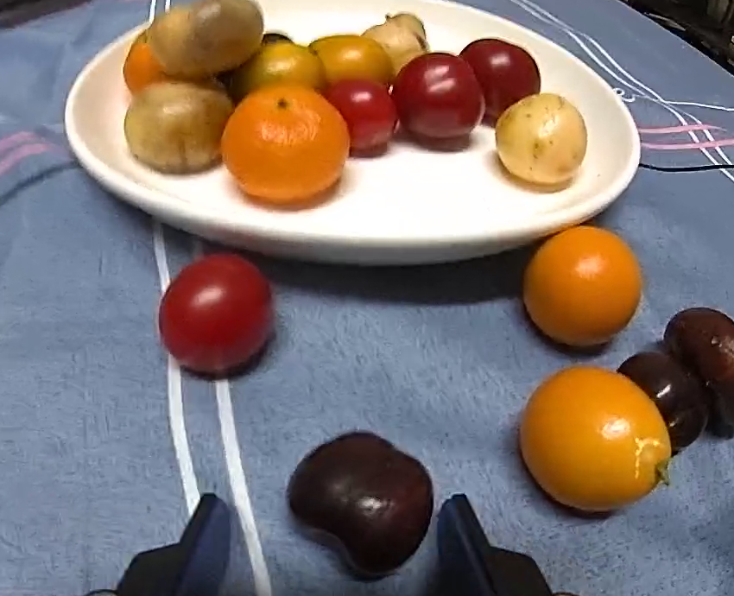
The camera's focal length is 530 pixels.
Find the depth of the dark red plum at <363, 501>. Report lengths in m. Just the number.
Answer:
0.101
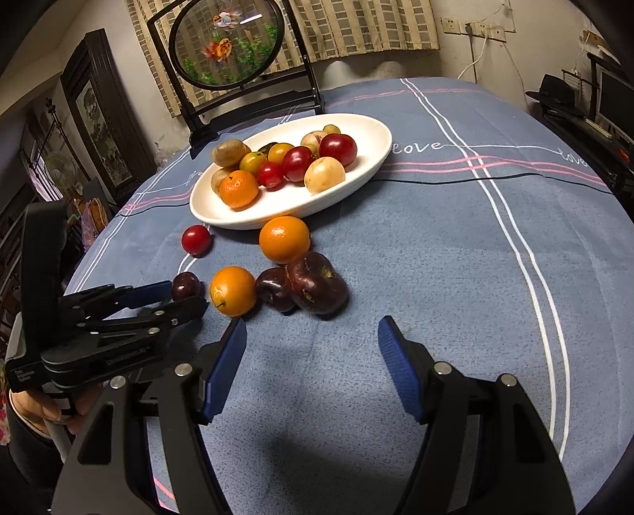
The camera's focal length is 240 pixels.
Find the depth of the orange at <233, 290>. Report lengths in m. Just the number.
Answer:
0.152
